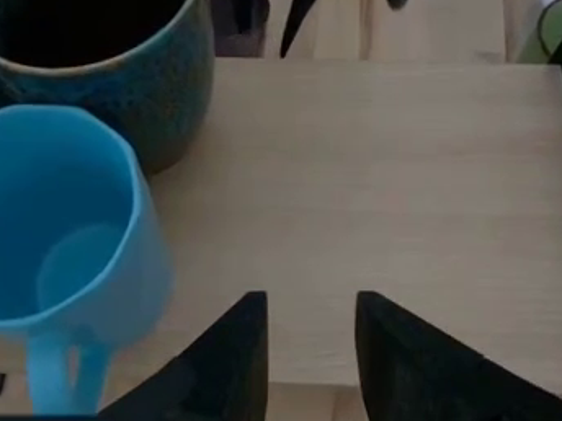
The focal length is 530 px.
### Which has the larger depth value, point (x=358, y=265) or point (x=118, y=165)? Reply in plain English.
The farther one is point (x=358, y=265).

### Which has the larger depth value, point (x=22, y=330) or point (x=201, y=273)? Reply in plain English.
The farther one is point (x=201, y=273).

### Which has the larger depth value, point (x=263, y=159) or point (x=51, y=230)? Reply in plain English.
The farther one is point (x=263, y=159).

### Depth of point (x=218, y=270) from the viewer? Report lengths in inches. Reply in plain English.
It's roughly 10.9 in from the lens.

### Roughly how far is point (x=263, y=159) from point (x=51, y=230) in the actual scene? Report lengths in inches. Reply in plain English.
roughly 4.7 in

